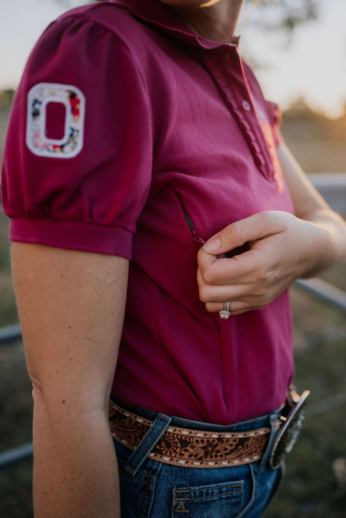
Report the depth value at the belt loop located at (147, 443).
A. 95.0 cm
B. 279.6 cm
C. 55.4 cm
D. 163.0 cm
C. 55.4 cm

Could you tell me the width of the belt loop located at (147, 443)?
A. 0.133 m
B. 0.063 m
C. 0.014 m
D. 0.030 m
C. 0.014 m

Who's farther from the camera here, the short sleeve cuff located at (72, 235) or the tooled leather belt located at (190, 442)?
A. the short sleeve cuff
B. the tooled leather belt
B. the tooled leather belt

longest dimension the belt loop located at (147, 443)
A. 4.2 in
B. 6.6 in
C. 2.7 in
C. 2.7 in

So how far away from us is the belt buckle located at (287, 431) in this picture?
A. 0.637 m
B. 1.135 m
A. 0.637 m

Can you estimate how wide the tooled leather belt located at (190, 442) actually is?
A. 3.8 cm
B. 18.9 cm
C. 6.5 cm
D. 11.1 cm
A. 3.8 cm

